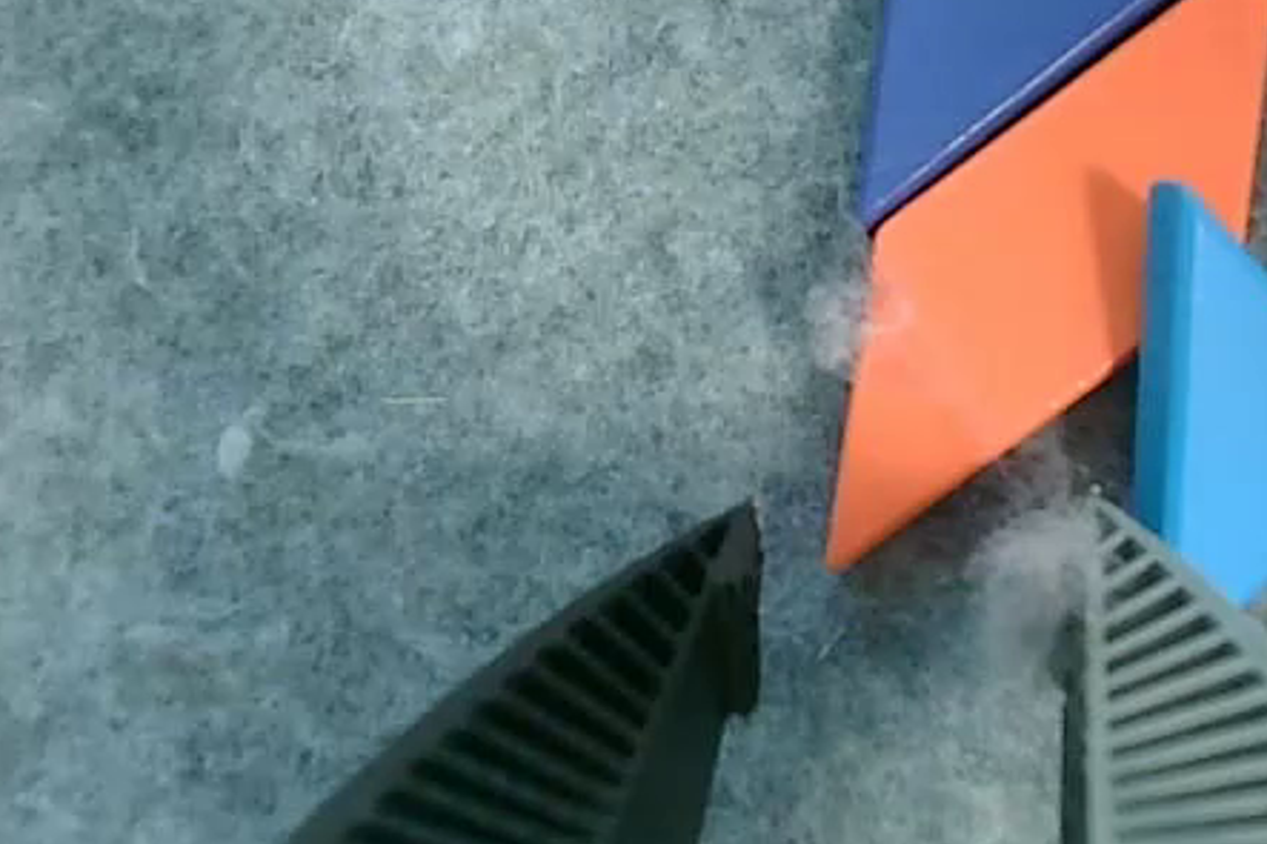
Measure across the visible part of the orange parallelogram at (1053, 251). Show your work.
True span ~ 2.4 cm
Edges: (980, 153), (1129, 352)
Apparent span = sqrt((1129 - 980)**2 + (352 - 153)**2) = 249 px
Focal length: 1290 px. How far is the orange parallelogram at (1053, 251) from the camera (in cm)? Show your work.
Distance from the camera = focal length * true span / apparent span = 1290 * 2.4 / 249 = 12.4 cm
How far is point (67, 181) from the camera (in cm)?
15.6
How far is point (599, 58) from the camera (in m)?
0.145
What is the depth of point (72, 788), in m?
0.148
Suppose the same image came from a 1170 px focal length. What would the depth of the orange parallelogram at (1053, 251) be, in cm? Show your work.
Distance from the camera = focal length * true span / apparent span = 1170 * 2.4 / 249 = 11.3 cm
